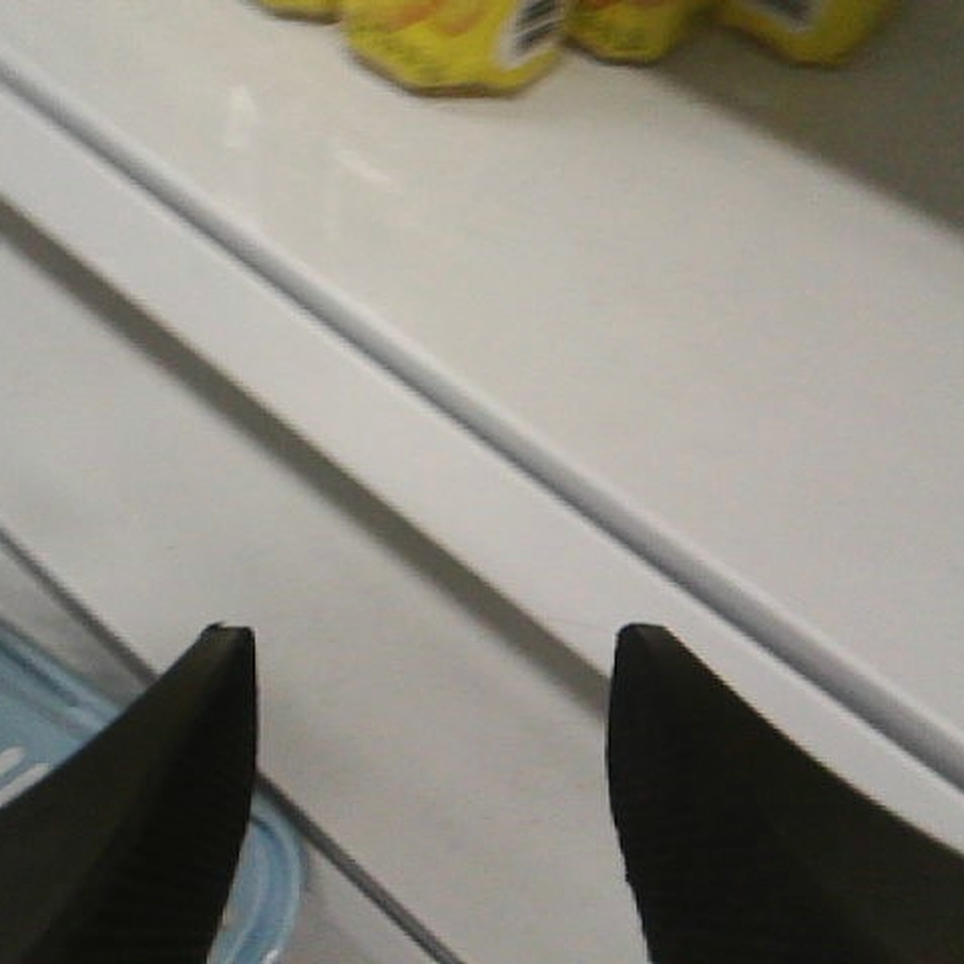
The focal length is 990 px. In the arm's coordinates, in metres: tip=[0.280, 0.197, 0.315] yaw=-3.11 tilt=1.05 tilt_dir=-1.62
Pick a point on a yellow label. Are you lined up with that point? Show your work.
Yellow label: at (432, 45)
Going straight down, the gripper lands at: (376, 859)
Gap right in the image ≈ 0.005 m
Gap up in the image ≈ 0.225 m
Image right, in the arm's axes = (cos(yaw), sin(yaw)) = (cos(-3.11), sin(-3.11)) = (-1.000, -0.032)
Image up, in the arm's axes = (-sin(yaw), cos(yaw)) = (0.032, -1.000)
Move = gap right × image right + gap up × image up = 0.005 × (-1.000, -0.032) + 0.225 × (0.032, -1.000) = (0.002, -0.225) m
Target = tip + move = (0.280, 0.197) + (0.002, -0.225) = (0.282, -0.028) m
Distance to move = √(0.002² + (-0.225)²) = 0.225 m
Lined up (within 0.02 m)? 0.225 ≥ 0.02, so no
